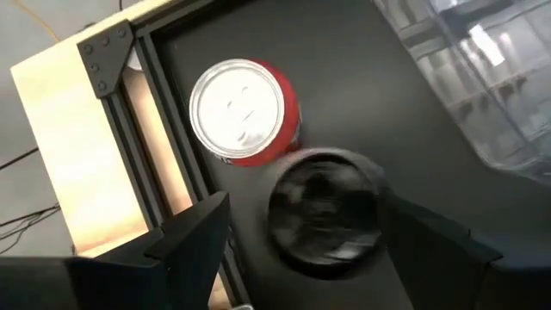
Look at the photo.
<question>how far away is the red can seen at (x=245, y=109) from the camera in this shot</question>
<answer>about 15.4 centimetres</answer>
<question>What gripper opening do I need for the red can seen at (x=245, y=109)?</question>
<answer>about 6.3 centimetres</answer>
